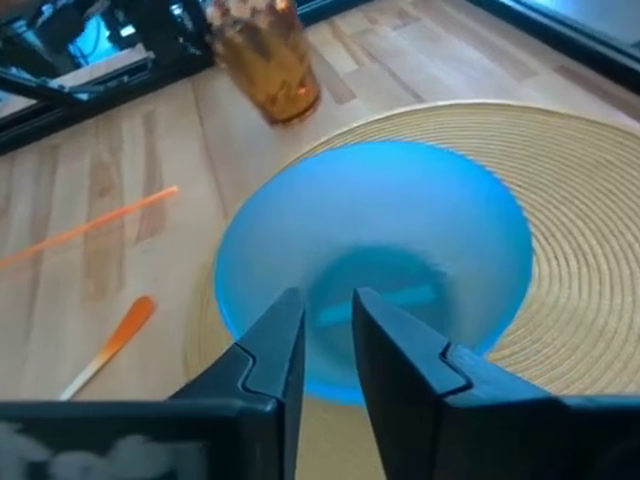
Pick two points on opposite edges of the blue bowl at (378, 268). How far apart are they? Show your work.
Actual span ≈ 17.0 cm
Edge pixels: (224, 323), (519, 206)
Span in the image = sqrt((519 - 224)^2 + (323 - 206)^2) = 317 px
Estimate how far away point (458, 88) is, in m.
0.415
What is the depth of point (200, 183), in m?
0.428
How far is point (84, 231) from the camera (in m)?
0.429
